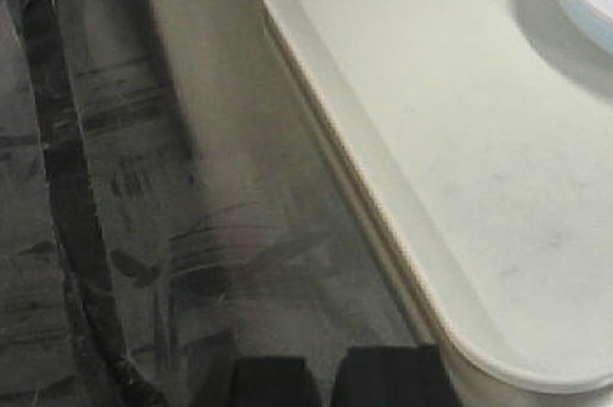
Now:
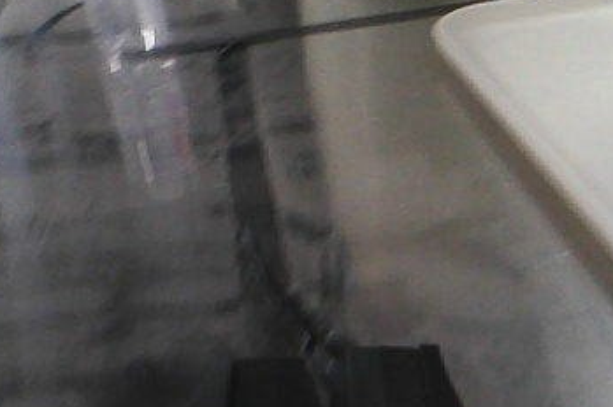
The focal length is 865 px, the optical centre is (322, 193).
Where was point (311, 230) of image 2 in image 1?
[140, 272]
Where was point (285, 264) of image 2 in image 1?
[115, 320]
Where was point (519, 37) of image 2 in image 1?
out of view
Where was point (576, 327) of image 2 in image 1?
hidden
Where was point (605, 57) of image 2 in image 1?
[423, 2]
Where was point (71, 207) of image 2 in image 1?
out of view
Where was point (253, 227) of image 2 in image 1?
[80, 270]
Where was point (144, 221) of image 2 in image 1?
out of view
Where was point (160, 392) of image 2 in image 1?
out of view
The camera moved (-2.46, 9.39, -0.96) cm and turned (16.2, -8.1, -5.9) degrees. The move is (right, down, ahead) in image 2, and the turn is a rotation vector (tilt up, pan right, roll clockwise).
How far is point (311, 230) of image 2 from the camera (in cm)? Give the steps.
In image 1: (140, 272)
Lens distortion: small
Corrected for the turn = (140, 272) rotated by (-16.2, 8.1, 5.9) degrees = (237, 513)
Disparity in y = 513 - 230 = 283 px
Pixels from centre = 513 - 193 = 320 px
Depth = (focal length · move down - pixels from centre · move ahead) / disparity = (865 · 9.39 - 320 · (-0.96)) / 283 = (8122.35 - (-307.2)) / 283 = 8429.55 / 283 = 29.8 cm
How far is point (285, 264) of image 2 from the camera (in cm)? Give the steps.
In image 1: (115, 320)
Lens distortion: small
Corrected for the turn = (115, 320) rotated by (-16.2, 8.1, 5.9) degrees = (204, 563)
Disparity in y = 563 - 264 = 299 px
Pixels from centre = 563 - 193 = 370 px
Depth = (focal length · move down - pixels from centre · move ahead) / disparity = (865 · 9.39 - 370 · (-0.96)) / 299 = (8122.35 - (-355.2)) / 299 = 8477.55 / 299 = 28.4 cm
